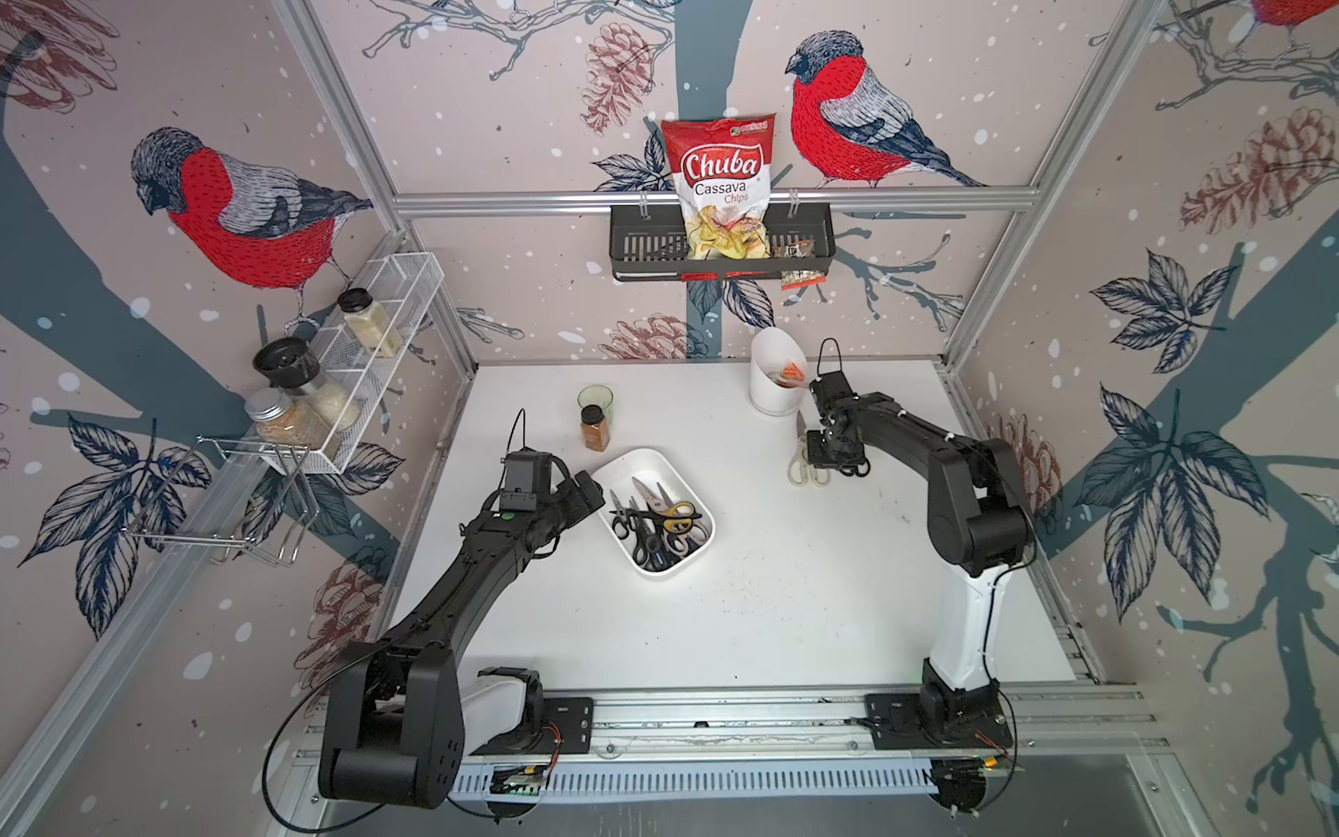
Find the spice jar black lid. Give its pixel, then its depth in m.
(367, 319), 0.744 m
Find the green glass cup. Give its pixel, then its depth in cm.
(593, 395), 109.7 cm
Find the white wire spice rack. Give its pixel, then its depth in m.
(358, 358), 0.806 m
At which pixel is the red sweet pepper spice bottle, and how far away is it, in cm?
(595, 427), 101.4 cm
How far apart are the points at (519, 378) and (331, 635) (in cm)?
62.2
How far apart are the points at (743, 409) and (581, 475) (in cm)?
45.5
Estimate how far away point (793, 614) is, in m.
0.859
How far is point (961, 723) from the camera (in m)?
0.682
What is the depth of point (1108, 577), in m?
0.826
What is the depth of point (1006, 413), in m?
1.076
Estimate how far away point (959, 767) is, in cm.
71.4
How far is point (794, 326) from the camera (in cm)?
122.0
